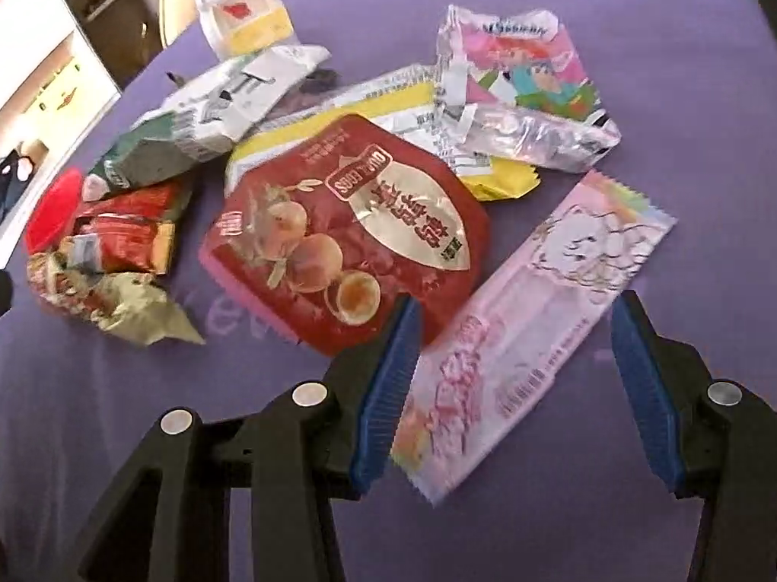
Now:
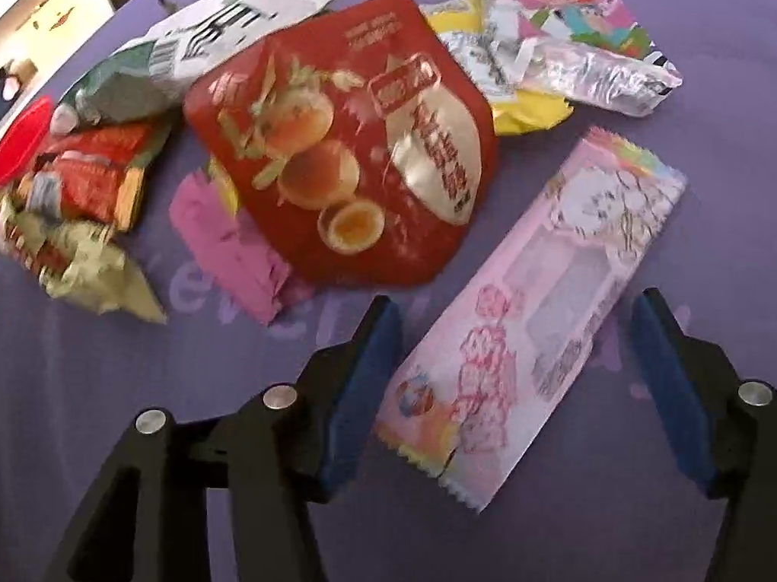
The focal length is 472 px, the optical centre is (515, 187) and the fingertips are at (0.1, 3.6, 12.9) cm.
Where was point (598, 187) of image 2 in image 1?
[581, 232]
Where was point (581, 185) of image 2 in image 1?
[564, 229]
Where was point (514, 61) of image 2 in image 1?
[456, 125]
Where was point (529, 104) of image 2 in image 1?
[499, 173]
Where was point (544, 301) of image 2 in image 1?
[519, 333]
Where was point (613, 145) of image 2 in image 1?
[605, 187]
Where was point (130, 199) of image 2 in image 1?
[164, 248]
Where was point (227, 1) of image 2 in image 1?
[230, 72]
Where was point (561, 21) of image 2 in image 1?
[508, 82]
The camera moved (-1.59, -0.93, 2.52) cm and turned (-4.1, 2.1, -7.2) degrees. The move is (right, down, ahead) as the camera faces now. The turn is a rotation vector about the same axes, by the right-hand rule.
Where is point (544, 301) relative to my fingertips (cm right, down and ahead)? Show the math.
Match in image 1: (519, 333)
Lens distortion: small
Without the rotation = (519, 333) rotated by (4.1, -2.1, 7.2) degrees = (486, 295)
Shift in x = 486 - 544 = -58 px
Pixels from centre = 486 - 515 = -29 px
Depth = (focal length * move right - pixels from centre * move ahead) / shift = (472 * (-1.59) - (-29) * 2.52) / (-58) = (-750.48 - (-73.08)) / (-58) = -677.4 / (-58) = 11.7 cm
Right of the camera = (x - centre x) * depth / focal length = (544 - 515) * 11.7 / 472 = 0.7 cm
Down from the camera = (y - centre y) * depth / focal length = (301 - 187) * 11.7 / 472 = 2.8 cm
From the fingertips = (right, down, depth) - fingertips = (0.7, 2.8, 11.7) - (0.1, 3.6, 12.9) = (0.6, -0.8, -1.2) cm
Would the fingertips close on that exact spot? maybe
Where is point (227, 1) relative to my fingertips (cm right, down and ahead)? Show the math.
Match in image 1: (230, 72)
Lens distortion: too large to triangulate
Estimated depth ≈ 14.6 cm
Right of the camera ≈ -11.1 cm
Down from the camera ≈ -7.1 cm
From the fingertips = (right, down, depth) - fingertips = (-11.1, -7.1, 14.6) - (0.1, 3.6, 12.9) = (-11.2, -10.7, 1.7) cm
Would the fingertips close on that exact spot? no
